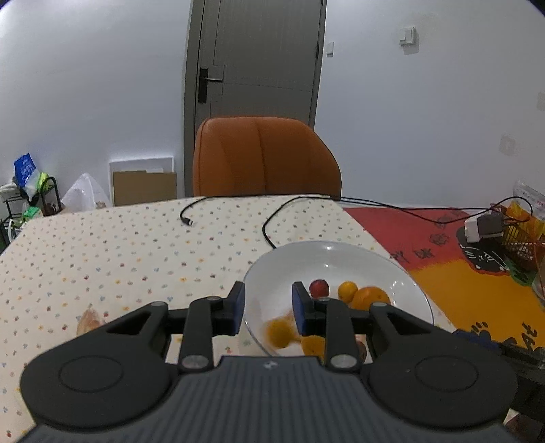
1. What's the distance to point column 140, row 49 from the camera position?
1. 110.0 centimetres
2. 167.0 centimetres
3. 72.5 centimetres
1
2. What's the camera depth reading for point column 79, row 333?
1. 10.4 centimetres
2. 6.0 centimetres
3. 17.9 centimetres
3
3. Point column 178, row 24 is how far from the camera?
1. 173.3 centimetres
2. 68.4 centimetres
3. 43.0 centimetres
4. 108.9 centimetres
4
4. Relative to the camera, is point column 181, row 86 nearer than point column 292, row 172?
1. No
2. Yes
1
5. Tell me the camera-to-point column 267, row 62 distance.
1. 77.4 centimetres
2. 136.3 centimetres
2
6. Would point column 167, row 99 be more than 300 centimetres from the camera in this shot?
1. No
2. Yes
1
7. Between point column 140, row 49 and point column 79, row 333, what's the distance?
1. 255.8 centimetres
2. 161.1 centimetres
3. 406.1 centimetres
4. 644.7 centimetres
2
